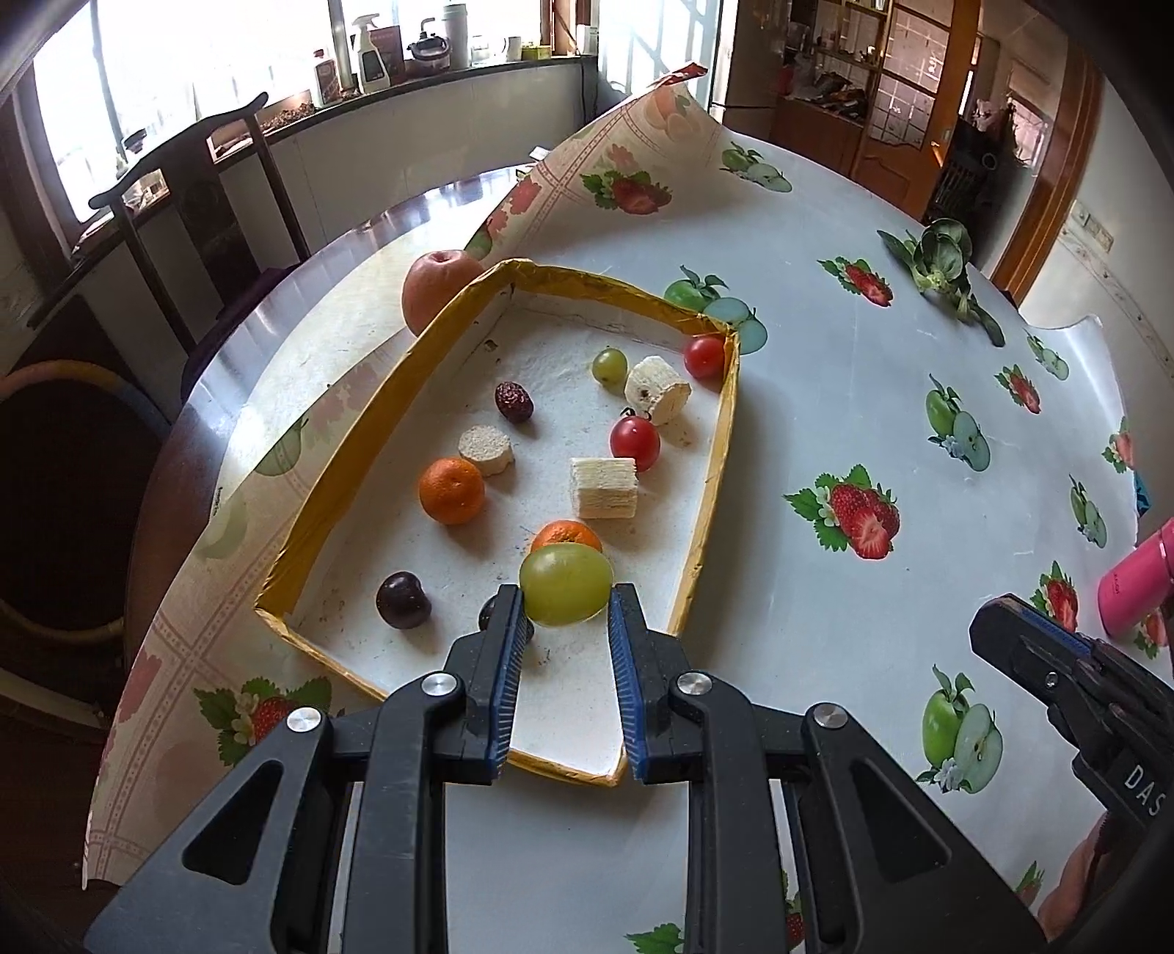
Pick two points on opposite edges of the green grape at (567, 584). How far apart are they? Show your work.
True span ≈ 2.3 cm
Endpoints: (558, 543), (576, 623)
Span in pixels = sqrt((576 - 558)^2 + (623 - 543)^2) = 82 px
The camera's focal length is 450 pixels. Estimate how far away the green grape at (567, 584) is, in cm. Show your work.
Distance from the camera = focal length * true span / span in pixels = 450 * 2.3 / 82 = 12.6 cm
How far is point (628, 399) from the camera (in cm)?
27.7
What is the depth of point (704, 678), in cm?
7.9
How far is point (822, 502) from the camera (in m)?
0.25
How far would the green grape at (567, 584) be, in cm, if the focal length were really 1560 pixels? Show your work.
Distance from the camera = focal length * true span / span in pixels = 1560 * 2.3 / 82 = 43.8 cm
